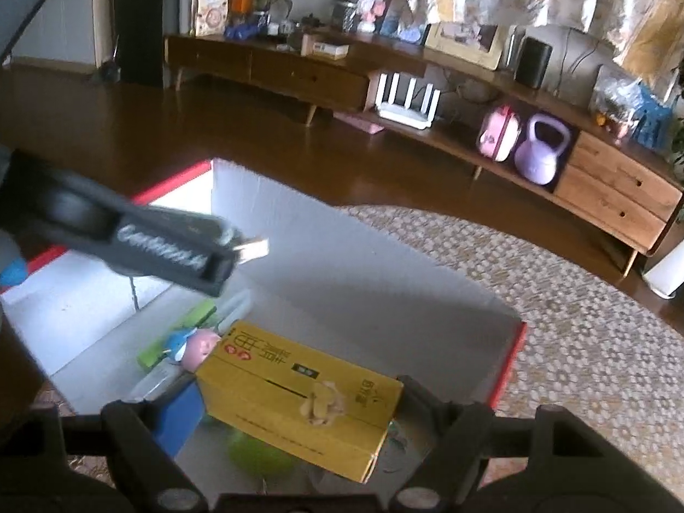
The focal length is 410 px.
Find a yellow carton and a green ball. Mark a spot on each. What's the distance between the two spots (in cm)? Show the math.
Yellow carton: pixel (322, 408), depth ≈ 11.3 cm
Green ball: pixel (252, 455), depth ≈ 22.7 cm
Gap across the image ≈ 7.4 cm
Depth gap = 22.7 - 11.3 = 11.4 cm
Distance = √(gap across the image² + depth gap²) = √(7.4² + 11.4²) = 13.6 cm
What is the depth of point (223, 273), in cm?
14.1
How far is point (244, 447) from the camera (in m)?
0.229
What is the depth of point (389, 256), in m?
0.275
